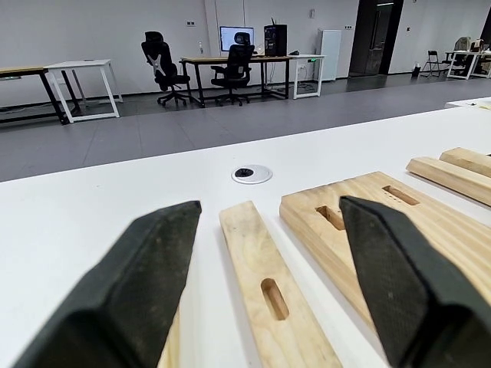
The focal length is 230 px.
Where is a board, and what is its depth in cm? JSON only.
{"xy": [290, 339], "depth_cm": 13.8}
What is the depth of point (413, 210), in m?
0.228
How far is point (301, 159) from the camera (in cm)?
39.8
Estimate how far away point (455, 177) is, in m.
0.294
